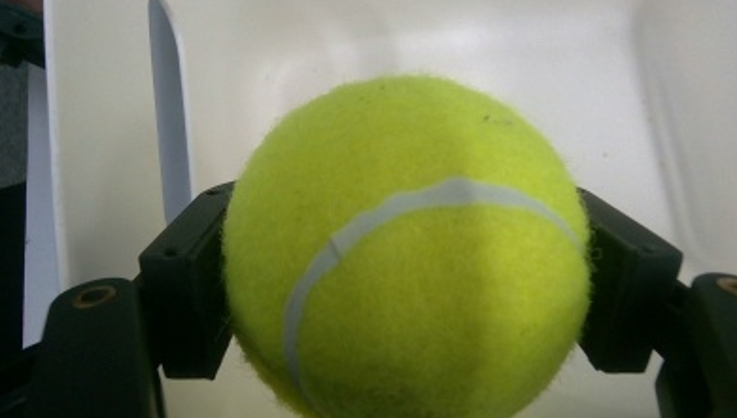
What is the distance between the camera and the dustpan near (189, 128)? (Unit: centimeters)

not in frame

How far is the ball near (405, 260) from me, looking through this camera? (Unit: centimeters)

5.8

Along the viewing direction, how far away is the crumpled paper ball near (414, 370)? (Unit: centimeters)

crumpled paper ball not visible

